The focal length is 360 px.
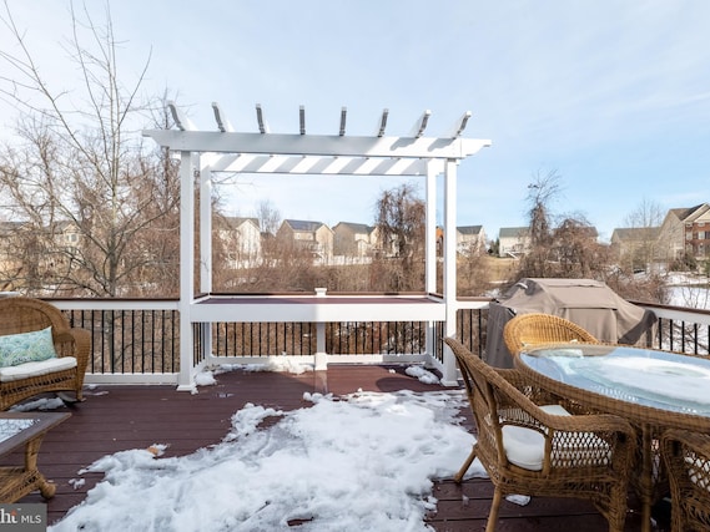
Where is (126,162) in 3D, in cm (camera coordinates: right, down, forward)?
(-423, -192, 681)

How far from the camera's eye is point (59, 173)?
21.1ft

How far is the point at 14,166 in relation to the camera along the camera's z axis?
617 centimetres

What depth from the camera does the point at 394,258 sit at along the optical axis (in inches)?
355

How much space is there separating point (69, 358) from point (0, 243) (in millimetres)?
4850

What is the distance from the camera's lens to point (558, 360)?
80.8 inches

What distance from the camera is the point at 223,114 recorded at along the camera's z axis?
11.3 ft

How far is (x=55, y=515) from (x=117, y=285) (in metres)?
5.96

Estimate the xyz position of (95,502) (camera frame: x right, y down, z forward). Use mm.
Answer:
(-1339, 1224, 1897)

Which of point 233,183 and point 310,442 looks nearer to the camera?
point 310,442

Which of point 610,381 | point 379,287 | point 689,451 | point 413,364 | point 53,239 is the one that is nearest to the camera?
point 689,451

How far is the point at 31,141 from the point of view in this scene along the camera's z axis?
20.4 feet

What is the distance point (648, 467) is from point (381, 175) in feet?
12.9

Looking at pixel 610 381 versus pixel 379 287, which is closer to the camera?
pixel 610 381

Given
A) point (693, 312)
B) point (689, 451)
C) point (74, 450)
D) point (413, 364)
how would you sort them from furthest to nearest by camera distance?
1. point (413, 364)
2. point (693, 312)
3. point (74, 450)
4. point (689, 451)

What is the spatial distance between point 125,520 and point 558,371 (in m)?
2.24

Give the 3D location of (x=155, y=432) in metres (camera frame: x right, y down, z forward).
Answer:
(-1.50, 1.26, 2.76)

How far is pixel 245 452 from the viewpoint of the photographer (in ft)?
7.90

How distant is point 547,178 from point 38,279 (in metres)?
11.4

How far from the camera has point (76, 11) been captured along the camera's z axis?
5.85 metres

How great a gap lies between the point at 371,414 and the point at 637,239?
1062 cm

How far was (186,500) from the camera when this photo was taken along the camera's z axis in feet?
6.22

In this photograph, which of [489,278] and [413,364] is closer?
[413,364]
